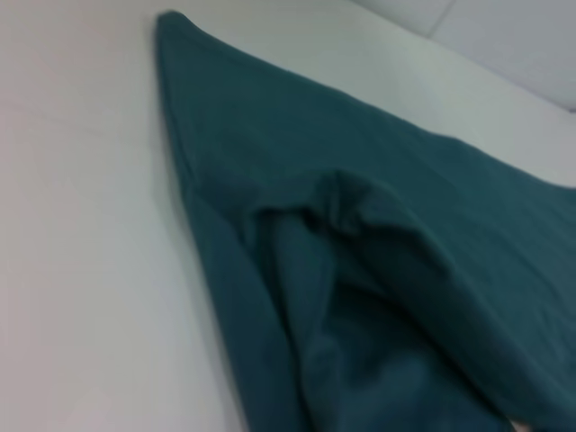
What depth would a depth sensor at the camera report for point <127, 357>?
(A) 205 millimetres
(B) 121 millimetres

A

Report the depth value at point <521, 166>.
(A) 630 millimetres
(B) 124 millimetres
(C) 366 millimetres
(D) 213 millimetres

A

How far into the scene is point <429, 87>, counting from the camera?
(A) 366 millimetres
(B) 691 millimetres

B

